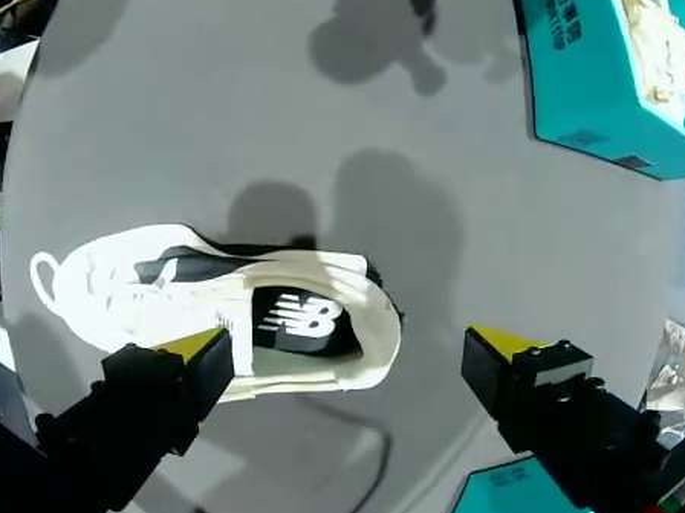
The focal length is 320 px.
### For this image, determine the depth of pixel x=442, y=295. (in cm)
28.3 centimeters

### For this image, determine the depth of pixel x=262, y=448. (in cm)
28.5 centimeters

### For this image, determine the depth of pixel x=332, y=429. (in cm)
28.8 centimeters

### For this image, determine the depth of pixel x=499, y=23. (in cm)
25.9 centimeters

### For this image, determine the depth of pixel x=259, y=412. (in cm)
28.0 centimeters

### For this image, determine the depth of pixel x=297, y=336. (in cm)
23.0 centimeters

